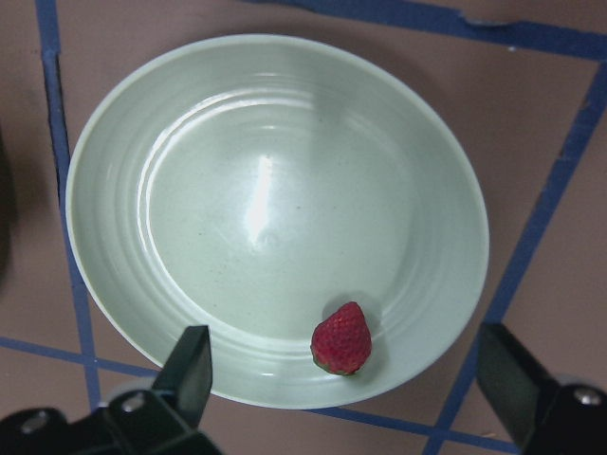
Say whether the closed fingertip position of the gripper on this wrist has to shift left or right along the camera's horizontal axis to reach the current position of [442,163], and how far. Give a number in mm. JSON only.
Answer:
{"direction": "right", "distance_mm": 42}

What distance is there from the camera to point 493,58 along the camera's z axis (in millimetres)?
177

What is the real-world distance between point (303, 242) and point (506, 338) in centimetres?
11.4

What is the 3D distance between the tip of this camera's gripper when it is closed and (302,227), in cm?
7.3

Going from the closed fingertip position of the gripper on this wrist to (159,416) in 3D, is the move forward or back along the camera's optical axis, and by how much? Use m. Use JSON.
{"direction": "back", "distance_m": 0.065}

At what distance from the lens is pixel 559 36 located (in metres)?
0.17

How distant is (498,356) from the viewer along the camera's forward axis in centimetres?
12.7

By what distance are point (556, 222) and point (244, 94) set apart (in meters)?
0.15

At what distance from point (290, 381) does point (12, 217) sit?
0.600 feet

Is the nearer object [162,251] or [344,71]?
[344,71]

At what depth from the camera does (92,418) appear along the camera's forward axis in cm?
10.0

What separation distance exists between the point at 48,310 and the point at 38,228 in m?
0.06

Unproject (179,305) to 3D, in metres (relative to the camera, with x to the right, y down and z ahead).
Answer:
(-0.074, 0.045, 0.249)

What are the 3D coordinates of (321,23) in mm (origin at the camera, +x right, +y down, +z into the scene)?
(4, -82, 179)

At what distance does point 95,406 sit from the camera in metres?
0.32

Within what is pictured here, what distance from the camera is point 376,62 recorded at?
0.18 meters

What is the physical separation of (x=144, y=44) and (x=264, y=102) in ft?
0.20

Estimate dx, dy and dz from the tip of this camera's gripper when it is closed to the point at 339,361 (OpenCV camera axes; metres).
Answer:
(0.003, 0.030, 0.066)

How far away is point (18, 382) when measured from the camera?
0.32 meters

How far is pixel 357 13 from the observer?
176 mm

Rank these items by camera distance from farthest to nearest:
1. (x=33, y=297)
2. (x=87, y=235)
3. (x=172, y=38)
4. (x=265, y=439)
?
(x=265, y=439) → (x=33, y=297) → (x=87, y=235) → (x=172, y=38)

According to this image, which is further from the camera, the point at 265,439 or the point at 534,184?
the point at 265,439

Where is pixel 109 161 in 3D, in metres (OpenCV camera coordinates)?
(-0.092, -0.030, 0.203)

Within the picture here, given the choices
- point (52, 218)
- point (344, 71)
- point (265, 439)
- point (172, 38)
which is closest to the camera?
point (344, 71)

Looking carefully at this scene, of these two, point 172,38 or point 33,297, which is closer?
point 172,38

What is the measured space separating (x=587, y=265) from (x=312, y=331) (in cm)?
14.3

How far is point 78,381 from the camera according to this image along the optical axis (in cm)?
31.1
